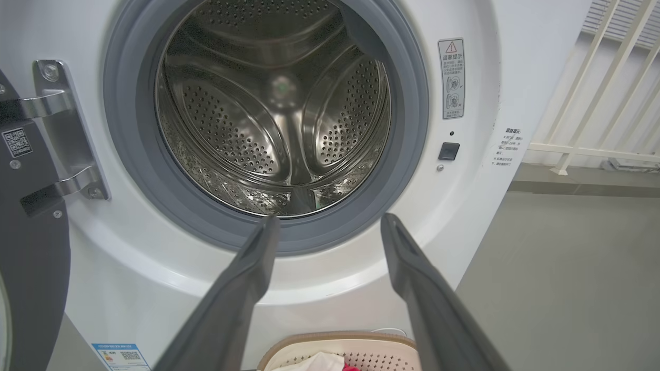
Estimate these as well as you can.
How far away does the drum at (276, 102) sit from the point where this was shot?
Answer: roughly 55.7 centimeters
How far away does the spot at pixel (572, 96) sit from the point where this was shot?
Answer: roughly 120.2 centimeters
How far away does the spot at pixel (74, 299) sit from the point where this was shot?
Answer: roughly 32.1 centimeters
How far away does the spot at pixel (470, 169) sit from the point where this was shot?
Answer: roughly 31.7 centimeters
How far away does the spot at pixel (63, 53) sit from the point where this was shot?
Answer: roughly 20.2 centimeters
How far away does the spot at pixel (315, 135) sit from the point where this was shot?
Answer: roughly 60.2 centimeters
